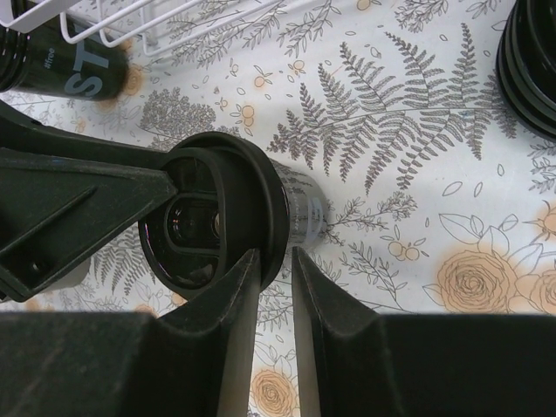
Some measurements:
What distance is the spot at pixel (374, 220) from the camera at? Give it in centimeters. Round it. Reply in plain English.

In camera coordinates, the spot at pixel (374, 220) has a depth of 22 centimeters.

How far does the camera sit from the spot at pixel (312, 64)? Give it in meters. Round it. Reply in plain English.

The spot at pixel (312, 64) sits 0.24 meters from the camera.

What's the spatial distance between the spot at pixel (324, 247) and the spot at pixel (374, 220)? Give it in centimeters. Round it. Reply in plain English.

The actual distance between the spot at pixel (324, 247) and the spot at pixel (374, 220) is close to 4 centimeters.

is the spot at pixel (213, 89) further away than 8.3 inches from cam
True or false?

true

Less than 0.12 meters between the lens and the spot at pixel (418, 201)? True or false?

false

